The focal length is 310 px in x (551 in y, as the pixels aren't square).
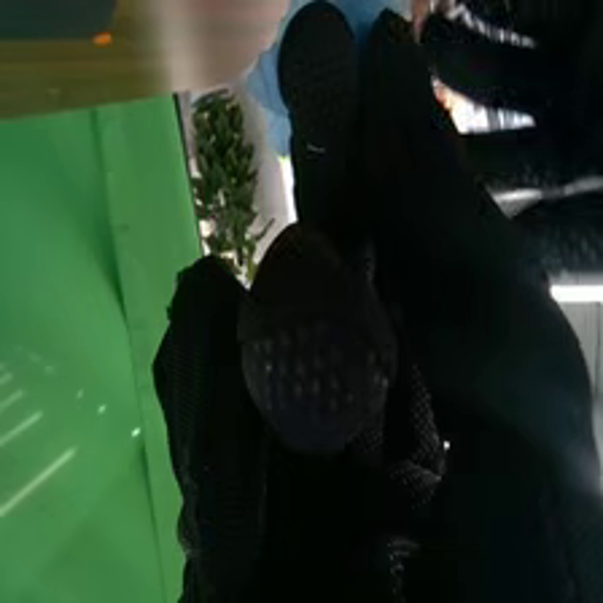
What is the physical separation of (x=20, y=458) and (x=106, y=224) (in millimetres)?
486

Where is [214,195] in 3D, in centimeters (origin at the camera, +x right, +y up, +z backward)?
(-92.7, 60.1, -311.4)

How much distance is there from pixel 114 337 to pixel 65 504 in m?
0.35

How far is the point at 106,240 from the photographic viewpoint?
3.548 ft

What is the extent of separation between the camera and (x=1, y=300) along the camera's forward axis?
880 millimetres

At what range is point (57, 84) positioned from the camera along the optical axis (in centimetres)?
29.6

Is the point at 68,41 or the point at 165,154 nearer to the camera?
the point at 68,41

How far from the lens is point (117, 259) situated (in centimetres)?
111.1

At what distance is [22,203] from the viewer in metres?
0.90

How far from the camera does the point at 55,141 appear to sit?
37.86 inches

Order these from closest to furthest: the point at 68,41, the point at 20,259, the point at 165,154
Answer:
1. the point at 68,41
2. the point at 20,259
3. the point at 165,154

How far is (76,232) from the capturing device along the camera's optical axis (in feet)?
3.32

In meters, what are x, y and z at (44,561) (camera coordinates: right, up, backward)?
(-0.851, -0.483, -0.989)

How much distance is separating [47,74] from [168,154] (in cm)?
109.5

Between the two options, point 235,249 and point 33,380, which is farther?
point 235,249

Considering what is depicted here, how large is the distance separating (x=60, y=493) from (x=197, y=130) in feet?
7.93

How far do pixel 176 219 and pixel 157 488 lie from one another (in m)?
0.64

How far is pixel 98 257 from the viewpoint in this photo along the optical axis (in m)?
1.06

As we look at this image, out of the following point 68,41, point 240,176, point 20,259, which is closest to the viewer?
point 68,41

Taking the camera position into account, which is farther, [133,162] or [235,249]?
[235,249]

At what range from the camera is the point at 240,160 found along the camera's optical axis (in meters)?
3.16

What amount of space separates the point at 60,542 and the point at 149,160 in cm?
82.8

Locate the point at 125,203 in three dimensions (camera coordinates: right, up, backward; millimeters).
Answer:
(-672, 203, -1133)
